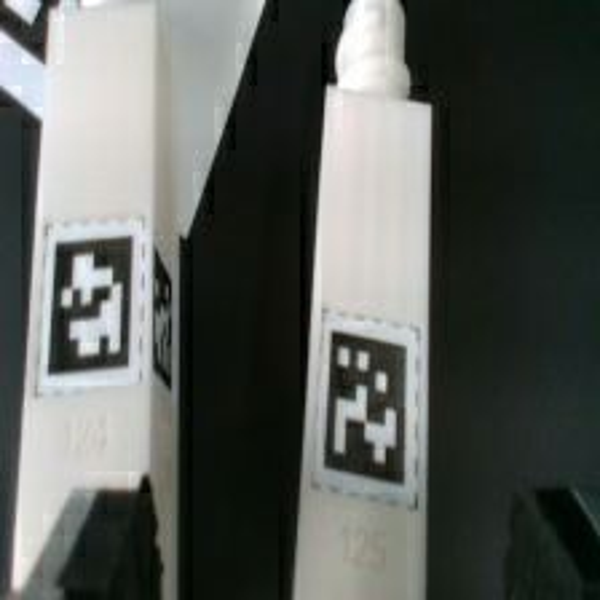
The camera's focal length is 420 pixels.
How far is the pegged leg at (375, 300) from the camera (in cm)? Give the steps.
Actual size ≈ 3.0 cm
Endpoints: (314, 299), (427, 301)
Size in pixels = √((427 - 314)² + (301 - 299)²) = 113 px
Depth = focal length · actual size / size in pixels = 420 · 3.0 / 113 = 11.2 cm
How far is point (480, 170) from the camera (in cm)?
15.4
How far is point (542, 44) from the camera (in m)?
0.165
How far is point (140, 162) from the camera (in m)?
0.116
